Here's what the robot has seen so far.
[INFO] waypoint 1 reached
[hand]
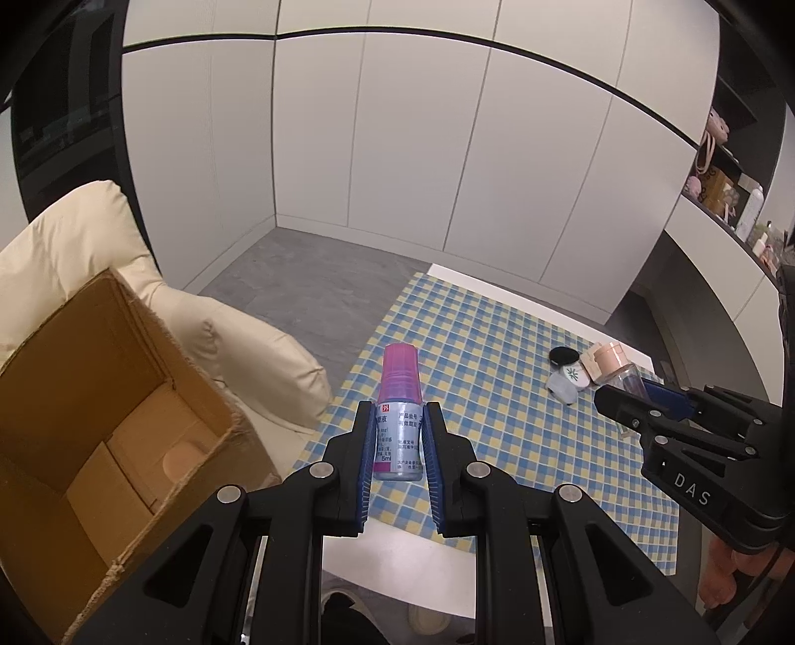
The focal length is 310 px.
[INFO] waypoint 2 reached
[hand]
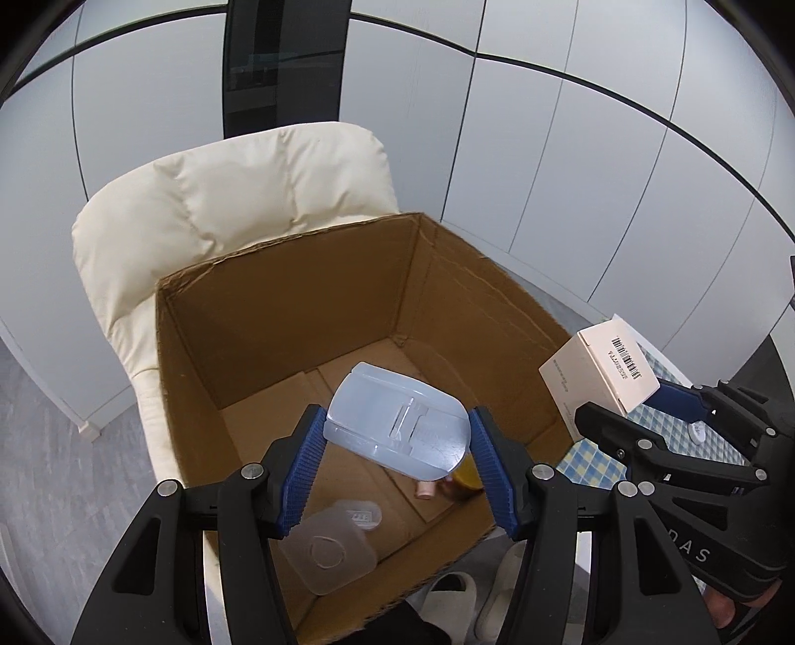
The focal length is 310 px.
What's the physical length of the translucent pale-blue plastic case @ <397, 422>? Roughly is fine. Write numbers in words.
Two inches
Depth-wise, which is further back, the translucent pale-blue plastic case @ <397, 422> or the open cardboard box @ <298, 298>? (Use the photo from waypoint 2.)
The open cardboard box
